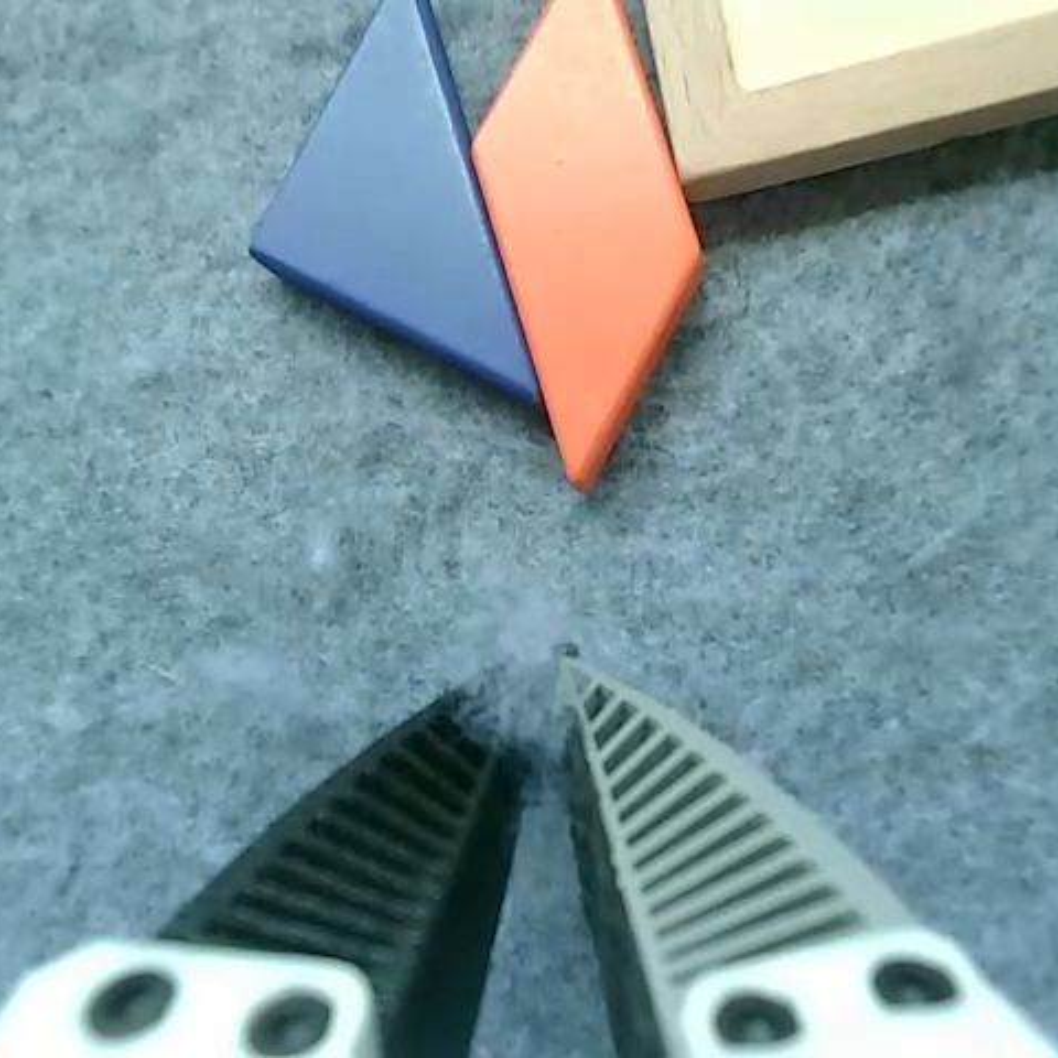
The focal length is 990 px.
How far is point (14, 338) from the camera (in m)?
0.155
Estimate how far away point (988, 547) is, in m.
0.131
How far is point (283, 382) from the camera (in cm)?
14.7
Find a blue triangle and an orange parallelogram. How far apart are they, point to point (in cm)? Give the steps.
Blue triangle: at (375, 225), depth ≈ 13.7 cm
Orange parallelogram: at (596, 232), depth ≈ 13.2 cm
Difference in the image plane ≈ 3.0 cm
Depth difference = 13.7 - 13.2 = 0.5 cm
Straight-line distance = sqrt(difference in the image plane^2 + depth difference^2) = sqrt(3.0^2 + 0.5^2) = 3.0 cm
